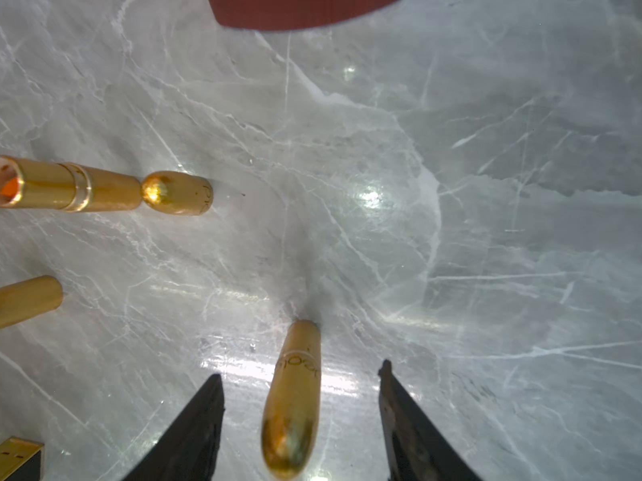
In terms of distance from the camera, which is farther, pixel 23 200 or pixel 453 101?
pixel 453 101

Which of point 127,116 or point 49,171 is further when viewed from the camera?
point 127,116

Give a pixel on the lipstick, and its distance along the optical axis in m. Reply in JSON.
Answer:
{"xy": [292, 396], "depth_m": 0.087}

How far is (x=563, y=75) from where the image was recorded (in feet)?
0.43

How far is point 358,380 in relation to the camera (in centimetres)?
14.8

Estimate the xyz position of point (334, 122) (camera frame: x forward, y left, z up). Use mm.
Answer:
(135, -6, 56)

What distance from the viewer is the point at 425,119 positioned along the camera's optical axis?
0.442ft

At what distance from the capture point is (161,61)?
133mm

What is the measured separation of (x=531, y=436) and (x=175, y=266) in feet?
0.67

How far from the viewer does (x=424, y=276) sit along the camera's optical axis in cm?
14.2

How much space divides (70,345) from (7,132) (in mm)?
118

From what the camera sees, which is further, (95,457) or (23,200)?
(95,457)

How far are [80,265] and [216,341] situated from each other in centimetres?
8.8

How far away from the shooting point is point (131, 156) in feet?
0.45

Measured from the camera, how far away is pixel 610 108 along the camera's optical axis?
13.4cm

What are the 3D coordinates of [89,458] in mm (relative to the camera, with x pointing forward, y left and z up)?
(155, 140, -123)

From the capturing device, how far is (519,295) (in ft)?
0.47

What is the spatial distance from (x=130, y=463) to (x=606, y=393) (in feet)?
0.85
